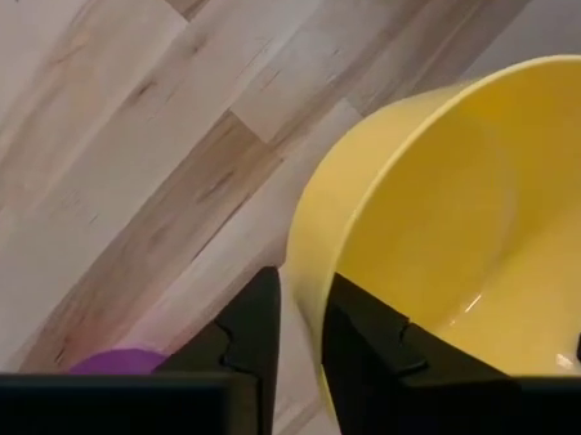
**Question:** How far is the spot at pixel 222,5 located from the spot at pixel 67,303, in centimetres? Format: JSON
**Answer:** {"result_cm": 19.2}

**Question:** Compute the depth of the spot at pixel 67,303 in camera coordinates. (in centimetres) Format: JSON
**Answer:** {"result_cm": 24.0}

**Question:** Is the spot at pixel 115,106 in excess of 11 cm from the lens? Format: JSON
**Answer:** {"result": true}

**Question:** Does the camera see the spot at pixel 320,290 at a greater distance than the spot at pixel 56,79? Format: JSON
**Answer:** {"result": false}

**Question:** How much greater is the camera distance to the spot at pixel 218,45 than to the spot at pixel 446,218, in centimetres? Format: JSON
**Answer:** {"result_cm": 7.1}

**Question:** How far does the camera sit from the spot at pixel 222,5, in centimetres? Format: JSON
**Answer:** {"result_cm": 21.6}

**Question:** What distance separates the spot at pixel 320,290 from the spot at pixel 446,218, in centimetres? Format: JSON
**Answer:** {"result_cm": 7.8}

